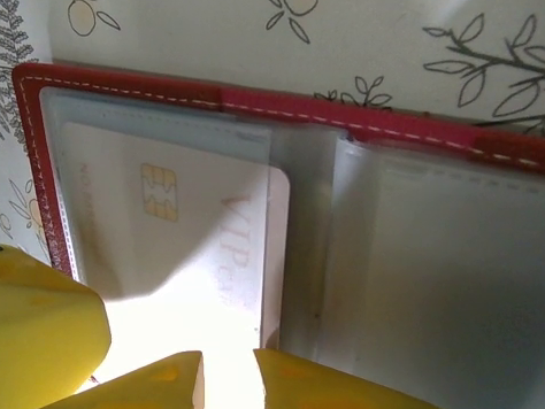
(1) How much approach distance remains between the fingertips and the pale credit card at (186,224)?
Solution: 1 centimetre
